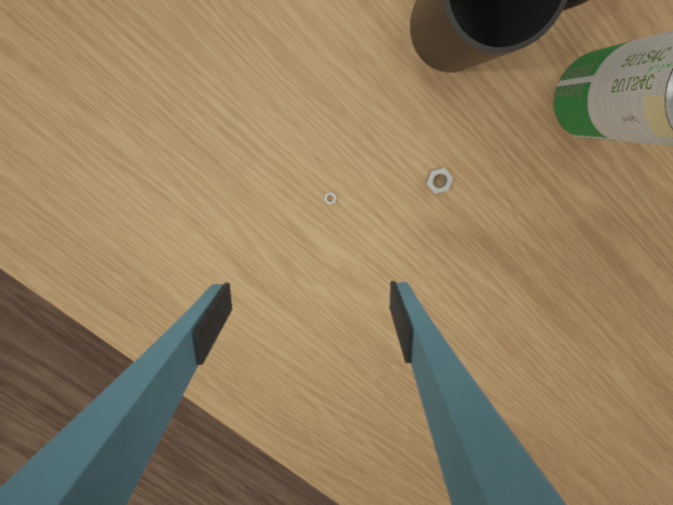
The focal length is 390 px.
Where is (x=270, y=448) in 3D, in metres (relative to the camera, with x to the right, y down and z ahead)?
(-0.074, 0.221, 0.438)

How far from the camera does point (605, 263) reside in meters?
0.363

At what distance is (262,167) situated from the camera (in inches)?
13.19

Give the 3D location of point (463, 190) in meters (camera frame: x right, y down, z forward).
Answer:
(0.111, -0.054, 0.341)

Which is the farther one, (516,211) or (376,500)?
(376,500)

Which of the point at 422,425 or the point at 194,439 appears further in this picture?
the point at 194,439

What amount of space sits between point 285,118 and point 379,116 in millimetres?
77

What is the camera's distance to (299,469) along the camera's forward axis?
44.8 centimetres

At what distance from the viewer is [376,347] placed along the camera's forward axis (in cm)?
39.4

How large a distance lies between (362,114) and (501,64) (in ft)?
0.378

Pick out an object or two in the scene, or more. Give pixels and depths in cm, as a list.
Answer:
- nut (327, 200): 34.0 cm
- can (620, 93): 23.8 cm
- mug (482, 25): 29.5 cm

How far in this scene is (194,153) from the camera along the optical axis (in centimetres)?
33.1

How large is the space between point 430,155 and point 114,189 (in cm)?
27.7

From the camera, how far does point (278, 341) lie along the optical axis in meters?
0.392

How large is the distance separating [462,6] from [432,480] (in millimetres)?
477

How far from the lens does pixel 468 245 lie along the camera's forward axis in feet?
1.173

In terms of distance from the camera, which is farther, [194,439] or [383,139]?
[194,439]

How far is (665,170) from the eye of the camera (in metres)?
0.335
